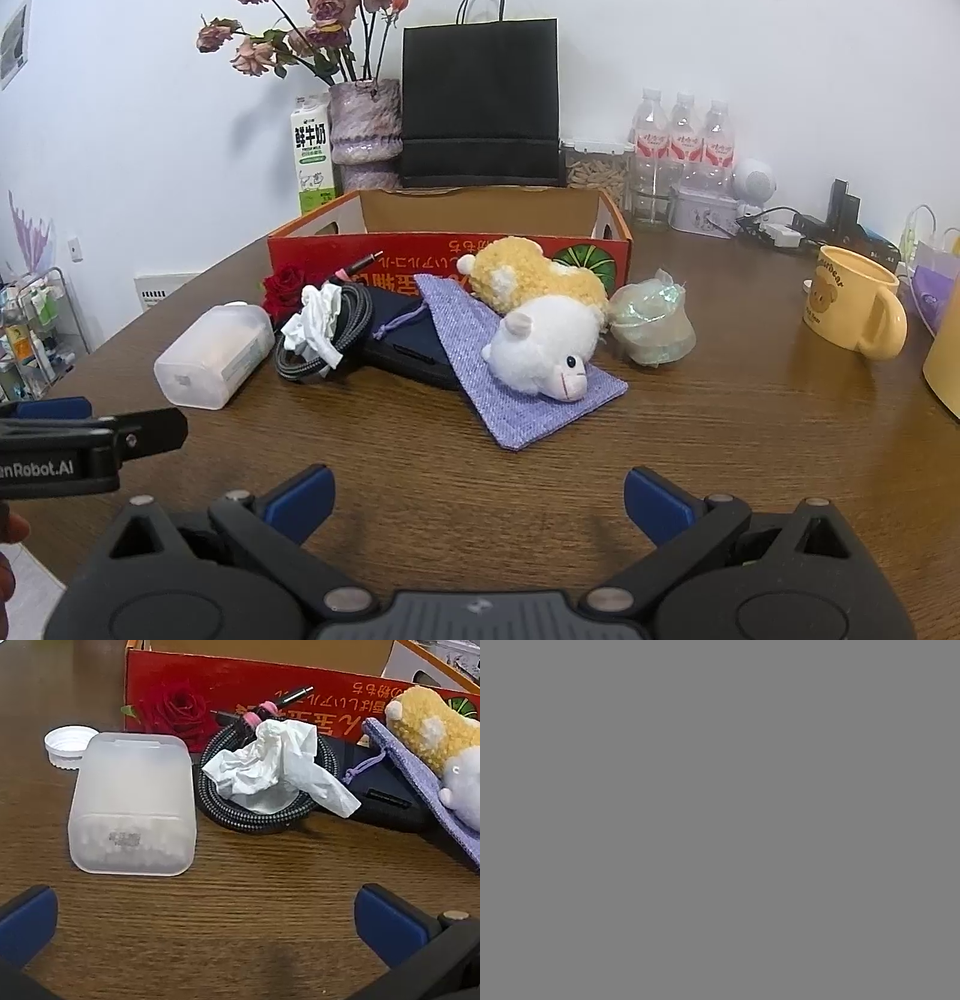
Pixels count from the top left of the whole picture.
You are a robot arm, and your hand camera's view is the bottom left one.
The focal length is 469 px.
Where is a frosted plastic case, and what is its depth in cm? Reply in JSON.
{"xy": [133, 801], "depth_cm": 23.5}
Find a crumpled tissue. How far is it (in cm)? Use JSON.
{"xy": [277, 763], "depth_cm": 28.1}
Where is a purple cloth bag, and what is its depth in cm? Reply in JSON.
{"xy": [468, 836], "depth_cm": 28.0}
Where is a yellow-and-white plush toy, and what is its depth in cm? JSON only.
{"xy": [455, 754], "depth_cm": 31.6}
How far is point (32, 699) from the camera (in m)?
0.44
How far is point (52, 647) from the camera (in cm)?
59.9
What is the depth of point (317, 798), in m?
0.26
